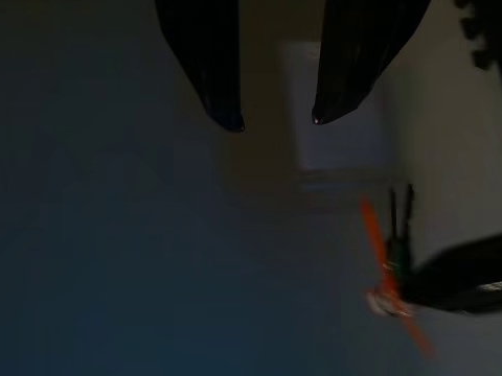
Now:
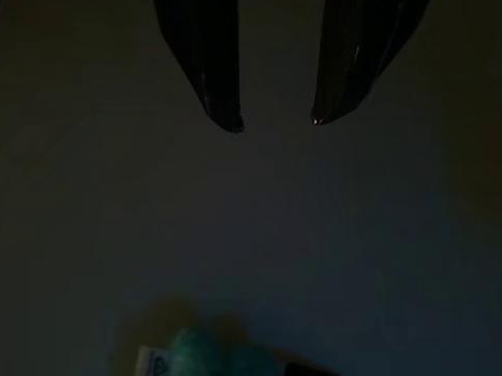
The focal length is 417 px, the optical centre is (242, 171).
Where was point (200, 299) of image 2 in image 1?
out of view
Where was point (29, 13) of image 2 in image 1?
out of view
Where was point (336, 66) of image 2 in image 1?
on the gripper
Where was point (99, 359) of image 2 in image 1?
out of view
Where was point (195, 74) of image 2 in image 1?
on the gripper
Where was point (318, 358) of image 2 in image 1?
out of view
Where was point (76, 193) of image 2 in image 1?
out of view
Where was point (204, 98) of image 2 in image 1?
on the gripper
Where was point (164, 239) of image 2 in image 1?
out of view
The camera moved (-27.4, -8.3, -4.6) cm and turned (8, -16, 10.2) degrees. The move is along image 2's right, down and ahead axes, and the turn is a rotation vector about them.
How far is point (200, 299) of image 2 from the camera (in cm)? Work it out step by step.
In image 1: out of view, so can't triangulate
Depth by eye ≈ 26.6 cm
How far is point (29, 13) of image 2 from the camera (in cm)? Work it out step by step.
In image 1: out of view, so can't triangulate
Depth by eye ≈ 31.4 cm
